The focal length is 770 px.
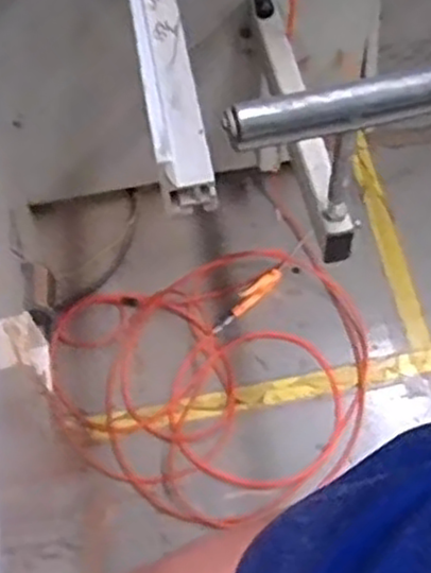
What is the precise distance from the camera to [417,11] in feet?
6.425

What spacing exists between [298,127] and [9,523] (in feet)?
3.237

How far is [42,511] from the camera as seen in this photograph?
4.771 ft

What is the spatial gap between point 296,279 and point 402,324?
24.7 cm

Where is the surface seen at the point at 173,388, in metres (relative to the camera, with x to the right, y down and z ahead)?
(-0.086, 0.209, 1.584)

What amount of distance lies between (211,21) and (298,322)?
648mm

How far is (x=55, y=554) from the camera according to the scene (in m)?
1.457

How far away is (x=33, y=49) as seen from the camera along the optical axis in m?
1.323

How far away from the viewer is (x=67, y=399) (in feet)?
5.177

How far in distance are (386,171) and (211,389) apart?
68.0cm

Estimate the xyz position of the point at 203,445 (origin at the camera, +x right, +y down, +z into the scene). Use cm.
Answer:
(-2.4, 31.2, 153.0)

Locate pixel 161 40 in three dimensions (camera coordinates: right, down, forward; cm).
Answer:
(-5.7, -26.0, 80.1)

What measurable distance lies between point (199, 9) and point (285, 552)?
1.229 meters

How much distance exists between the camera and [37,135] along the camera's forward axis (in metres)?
1.489

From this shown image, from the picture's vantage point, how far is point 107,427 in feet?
5.134

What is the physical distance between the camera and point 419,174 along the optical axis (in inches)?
71.26

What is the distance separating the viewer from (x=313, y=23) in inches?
54.53
